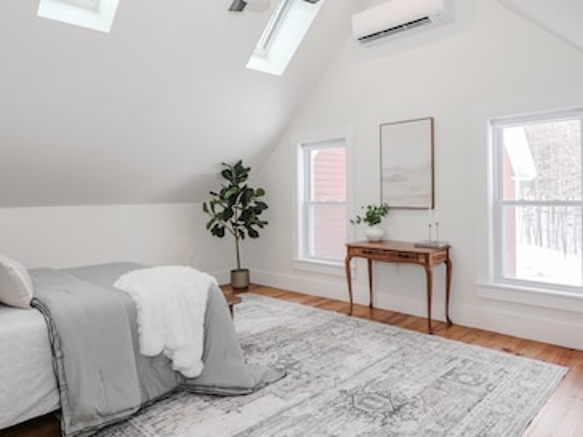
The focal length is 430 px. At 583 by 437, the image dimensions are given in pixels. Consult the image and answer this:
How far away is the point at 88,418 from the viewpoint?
235 centimetres

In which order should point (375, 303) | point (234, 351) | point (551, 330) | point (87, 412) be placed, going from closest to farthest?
point (87, 412)
point (234, 351)
point (551, 330)
point (375, 303)

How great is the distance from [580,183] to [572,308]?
101 cm

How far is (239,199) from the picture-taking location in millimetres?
5504

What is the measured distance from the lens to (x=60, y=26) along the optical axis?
3156 millimetres

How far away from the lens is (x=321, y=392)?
109 inches

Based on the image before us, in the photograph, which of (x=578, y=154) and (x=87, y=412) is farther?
(x=578, y=154)

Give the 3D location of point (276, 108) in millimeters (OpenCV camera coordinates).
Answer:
(-170, -1342, 5058)

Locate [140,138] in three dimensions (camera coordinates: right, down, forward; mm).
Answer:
(-1533, -834, 4396)

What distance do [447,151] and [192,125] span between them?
2664mm

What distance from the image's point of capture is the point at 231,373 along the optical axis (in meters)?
2.77

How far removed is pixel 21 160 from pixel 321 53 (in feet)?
10.4

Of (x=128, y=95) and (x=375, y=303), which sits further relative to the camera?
(x=375, y=303)

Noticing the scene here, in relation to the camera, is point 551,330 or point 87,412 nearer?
point 87,412

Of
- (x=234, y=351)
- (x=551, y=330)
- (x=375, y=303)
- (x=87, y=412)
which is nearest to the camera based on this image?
(x=87, y=412)

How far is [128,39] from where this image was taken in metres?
3.47

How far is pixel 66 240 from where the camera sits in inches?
189

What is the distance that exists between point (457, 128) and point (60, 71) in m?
3.46

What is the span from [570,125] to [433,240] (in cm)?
155

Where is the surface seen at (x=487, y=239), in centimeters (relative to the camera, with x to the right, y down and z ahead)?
(178, 18, 378)

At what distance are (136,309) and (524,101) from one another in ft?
11.0

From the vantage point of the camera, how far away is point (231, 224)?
18.5 ft

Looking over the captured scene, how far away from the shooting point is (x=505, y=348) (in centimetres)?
343
